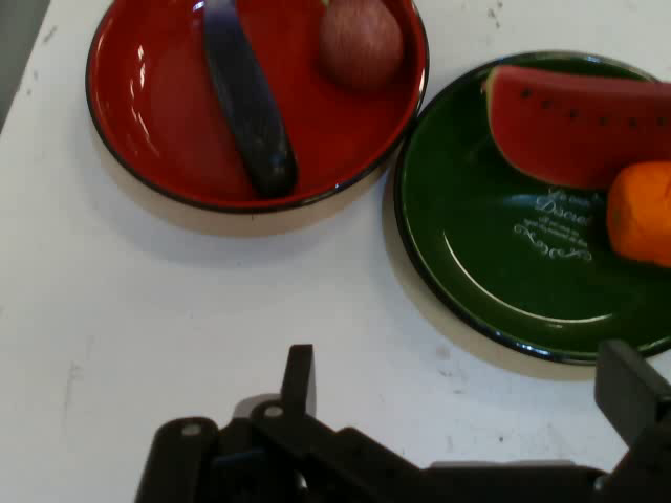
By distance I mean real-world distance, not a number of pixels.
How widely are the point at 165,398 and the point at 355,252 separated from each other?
0.155m

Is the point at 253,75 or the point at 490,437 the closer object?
the point at 490,437

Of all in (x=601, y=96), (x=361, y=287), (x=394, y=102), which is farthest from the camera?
(x=394, y=102)

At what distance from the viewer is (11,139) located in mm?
477

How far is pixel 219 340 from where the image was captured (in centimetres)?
41.3

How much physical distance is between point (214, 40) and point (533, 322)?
0.968ft

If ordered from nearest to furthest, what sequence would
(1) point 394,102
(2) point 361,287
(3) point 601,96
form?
(3) point 601,96, (2) point 361,287, (1) point 394,102

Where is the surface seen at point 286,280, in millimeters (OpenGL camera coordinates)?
(-33, -20, -427)

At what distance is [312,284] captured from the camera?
16.72 inches

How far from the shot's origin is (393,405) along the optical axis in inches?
15.46

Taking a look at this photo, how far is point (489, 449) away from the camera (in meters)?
0.381

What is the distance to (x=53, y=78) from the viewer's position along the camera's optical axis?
49.7cm

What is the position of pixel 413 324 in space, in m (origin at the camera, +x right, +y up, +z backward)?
(0.050, -0.048, -0.411)

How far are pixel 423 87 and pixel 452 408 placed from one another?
0.707ft

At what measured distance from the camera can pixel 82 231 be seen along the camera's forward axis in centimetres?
44.7

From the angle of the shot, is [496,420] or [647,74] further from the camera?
[647,74]

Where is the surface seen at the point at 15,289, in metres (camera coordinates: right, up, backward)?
(-0.217, -0.026, -0.433)

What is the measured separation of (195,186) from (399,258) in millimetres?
153

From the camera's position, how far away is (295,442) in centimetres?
11.8

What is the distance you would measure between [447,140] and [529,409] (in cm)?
18.7

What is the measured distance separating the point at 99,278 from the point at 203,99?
0.154 m

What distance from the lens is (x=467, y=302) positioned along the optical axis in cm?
39.8

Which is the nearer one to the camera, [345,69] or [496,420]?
[496,420]
